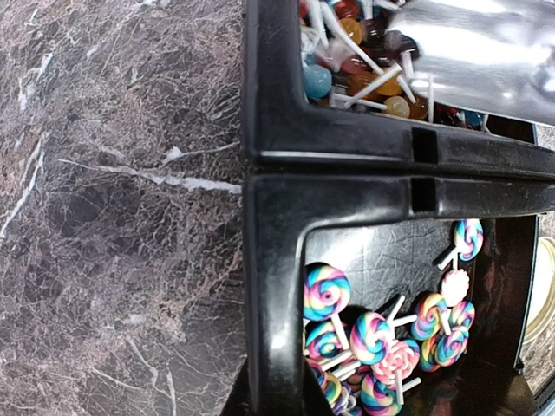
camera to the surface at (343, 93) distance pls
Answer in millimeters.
The distance between the lens and the surface at (343, 93) is 120 mm.
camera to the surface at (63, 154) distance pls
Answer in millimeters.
The distance between the lens and the surface at (63, 154) is 151 mm.
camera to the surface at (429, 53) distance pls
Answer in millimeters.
The distance between the lens and the surface at (429, 53) is 127 mm.
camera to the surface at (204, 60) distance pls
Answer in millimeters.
The distance between the lens and the surface at (204, 60) is 150 mm.
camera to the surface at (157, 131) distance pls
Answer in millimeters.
The distance between the lens and the surface at (157, 131) is 152 mm.
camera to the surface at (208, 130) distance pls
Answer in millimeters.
The distance between the lens and the surface at (208, 130) is 153 mm.
